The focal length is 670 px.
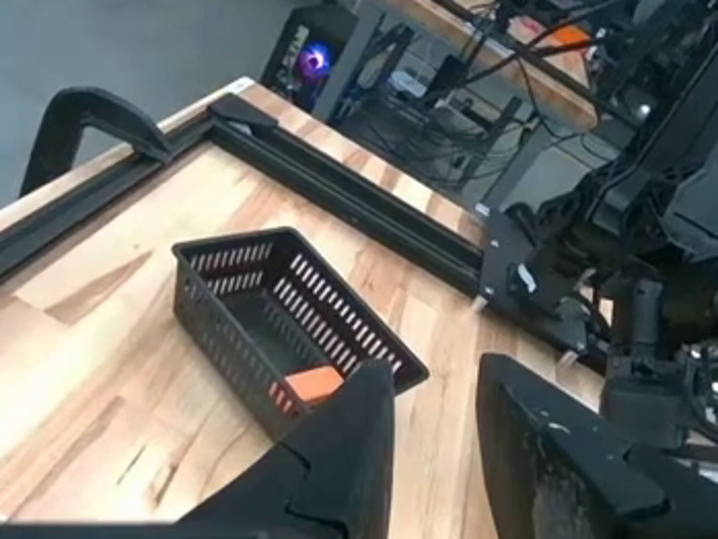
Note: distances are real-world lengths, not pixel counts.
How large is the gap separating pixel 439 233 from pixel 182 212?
28.1cm

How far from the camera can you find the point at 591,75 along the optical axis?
2.052 metres

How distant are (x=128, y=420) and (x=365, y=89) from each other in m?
2.380

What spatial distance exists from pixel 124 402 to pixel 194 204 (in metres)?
0.223

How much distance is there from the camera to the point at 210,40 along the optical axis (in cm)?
312.1

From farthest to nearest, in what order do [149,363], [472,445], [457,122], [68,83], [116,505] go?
1. [457,122]
2. [68,83]
3. [472,445]
4. [149,363]
5. [116,505]

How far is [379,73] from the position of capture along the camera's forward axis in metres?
2.720

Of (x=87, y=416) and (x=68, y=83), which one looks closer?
(x=87, y=416)

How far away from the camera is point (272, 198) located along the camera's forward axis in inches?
24.88

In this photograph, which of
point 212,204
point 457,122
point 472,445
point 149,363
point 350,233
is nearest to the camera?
point 149,363

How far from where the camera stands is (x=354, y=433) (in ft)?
0.243

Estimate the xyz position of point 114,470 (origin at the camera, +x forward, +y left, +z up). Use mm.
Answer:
(350, 127, -104)

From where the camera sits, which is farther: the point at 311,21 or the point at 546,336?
the point at 311,21

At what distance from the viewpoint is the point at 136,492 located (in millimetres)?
347

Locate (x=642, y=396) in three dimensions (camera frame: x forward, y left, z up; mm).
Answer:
(460, -199, -89)

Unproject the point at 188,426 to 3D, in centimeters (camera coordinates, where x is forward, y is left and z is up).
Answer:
(39.3, 9.9, -9.2)

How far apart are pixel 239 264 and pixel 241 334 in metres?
0.096

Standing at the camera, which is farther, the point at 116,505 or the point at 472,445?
the point at 472,445

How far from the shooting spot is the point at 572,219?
1.991ft

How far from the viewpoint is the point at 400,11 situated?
1.745 metres

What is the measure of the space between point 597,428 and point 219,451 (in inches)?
13.56

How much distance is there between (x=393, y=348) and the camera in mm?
460

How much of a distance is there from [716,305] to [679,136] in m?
0.170
